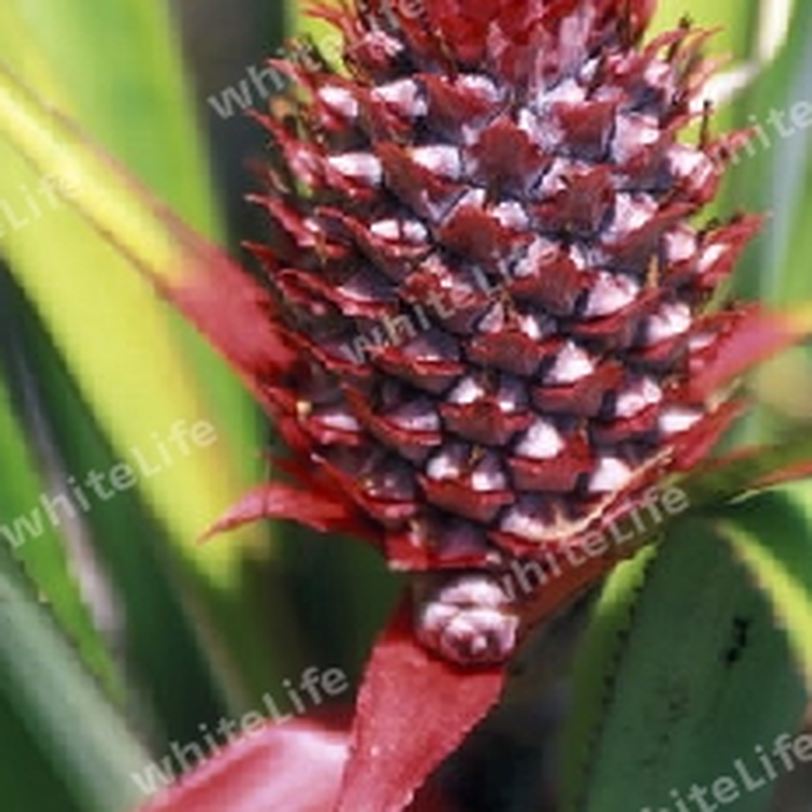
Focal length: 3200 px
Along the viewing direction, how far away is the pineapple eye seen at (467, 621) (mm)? Roughly 469 millimeters
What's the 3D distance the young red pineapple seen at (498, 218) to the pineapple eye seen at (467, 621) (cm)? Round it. Roughly 6 centimeters
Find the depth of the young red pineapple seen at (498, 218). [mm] Roughly 458 millimeters
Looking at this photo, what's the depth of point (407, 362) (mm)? Roughly 461 millimeters
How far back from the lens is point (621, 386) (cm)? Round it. Roughly 47 centimeters
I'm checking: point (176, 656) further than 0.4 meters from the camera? Yes
